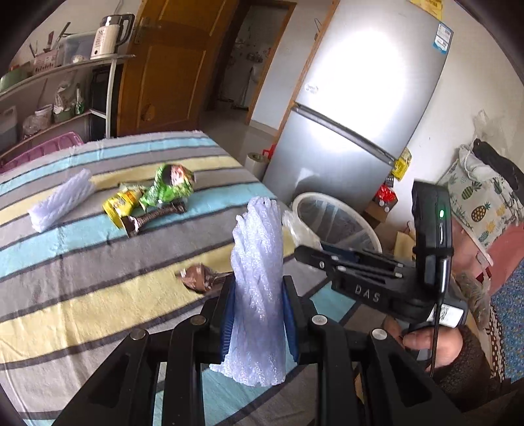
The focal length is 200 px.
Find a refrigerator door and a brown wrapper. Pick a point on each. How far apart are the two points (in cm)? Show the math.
Refrigerator door: pixel (370, 81), depth ~ 50.4 cm
Brown wrapper: pixel (199, 278), depth ~ 18.0 cm
Gap across the image ~ 74.6 cm
Depth gap = 50.4 - 18.0 = 32.4 cm
Straight-line distance = sqrt(gap across the image**2 + depth gap**2) = sqrt(74.6**2 + 32.4**2) = 81.3 cm
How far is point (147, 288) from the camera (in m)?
0.160
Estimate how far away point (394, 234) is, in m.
1.267
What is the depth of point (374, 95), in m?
0.526
